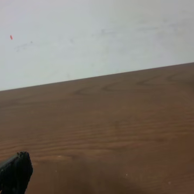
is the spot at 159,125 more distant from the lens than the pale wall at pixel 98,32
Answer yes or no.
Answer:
No.
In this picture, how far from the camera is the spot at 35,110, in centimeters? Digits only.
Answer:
49.0
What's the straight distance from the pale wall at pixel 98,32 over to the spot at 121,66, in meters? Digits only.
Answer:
0.140
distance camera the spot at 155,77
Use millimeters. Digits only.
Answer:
565
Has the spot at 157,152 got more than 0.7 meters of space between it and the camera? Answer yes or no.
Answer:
No.
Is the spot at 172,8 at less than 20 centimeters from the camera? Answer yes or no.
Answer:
No.
